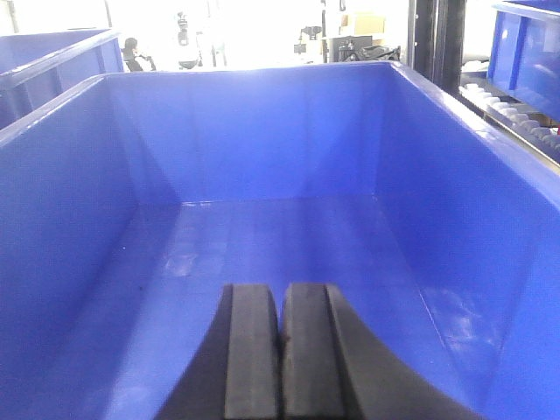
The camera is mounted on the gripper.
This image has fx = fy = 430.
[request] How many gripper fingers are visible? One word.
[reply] Two
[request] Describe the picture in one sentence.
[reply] A dark gripper points into an empty blue bin, with parts of other blue bins and some equipment visible beyond it.
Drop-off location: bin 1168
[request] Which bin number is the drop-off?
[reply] The drop-off is bin 1168.
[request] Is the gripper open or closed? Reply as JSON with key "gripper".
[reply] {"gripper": "closed"}
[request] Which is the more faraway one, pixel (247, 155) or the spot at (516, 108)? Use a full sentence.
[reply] Of the two, pixel (247, 155) and the spot at (516, 108), the farther is the spot at (516, 108).
